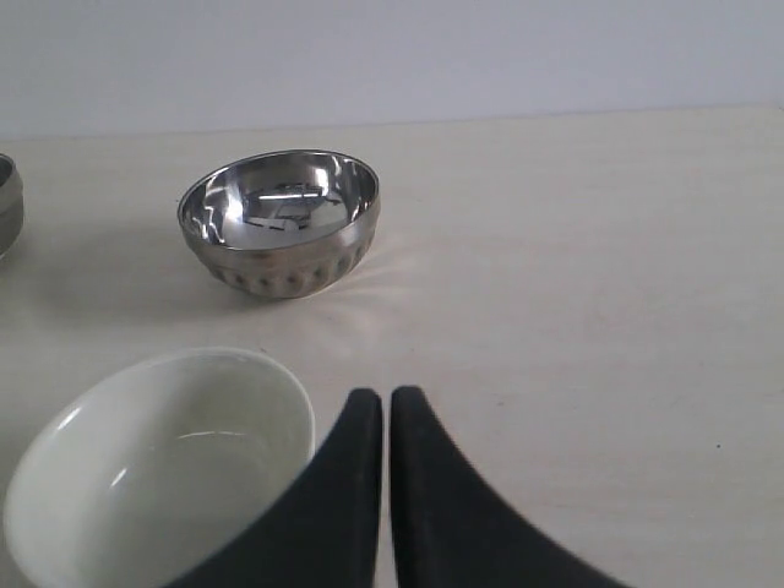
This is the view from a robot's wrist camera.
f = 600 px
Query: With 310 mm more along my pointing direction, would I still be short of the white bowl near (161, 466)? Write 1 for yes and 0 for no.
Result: 0
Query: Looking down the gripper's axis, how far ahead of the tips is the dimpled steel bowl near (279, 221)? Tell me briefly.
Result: Approx. 326 mm.
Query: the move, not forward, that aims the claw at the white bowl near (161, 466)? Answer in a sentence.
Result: The offset is 114 mm to the left and 130 mm down.
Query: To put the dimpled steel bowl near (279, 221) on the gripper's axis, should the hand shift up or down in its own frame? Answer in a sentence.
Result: In the gripper's frame, the vertical direction toward the dimpled steel bowl near (279, 221) is down.
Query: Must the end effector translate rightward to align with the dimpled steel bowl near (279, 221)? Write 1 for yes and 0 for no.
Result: 0
